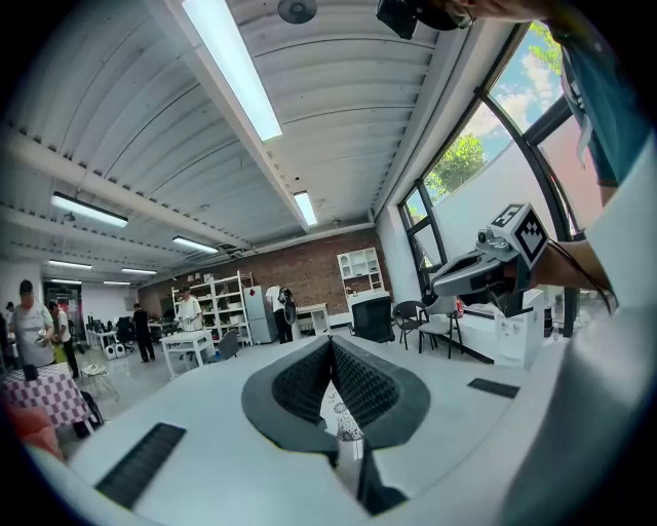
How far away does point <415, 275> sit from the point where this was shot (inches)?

131.0 inches

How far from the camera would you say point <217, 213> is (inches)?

108.0 inches

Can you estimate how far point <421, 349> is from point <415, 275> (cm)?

181.8 centimetres

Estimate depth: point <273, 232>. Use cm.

451.4 centimetres

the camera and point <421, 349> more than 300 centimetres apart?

no

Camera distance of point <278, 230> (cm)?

445.7 centimetres

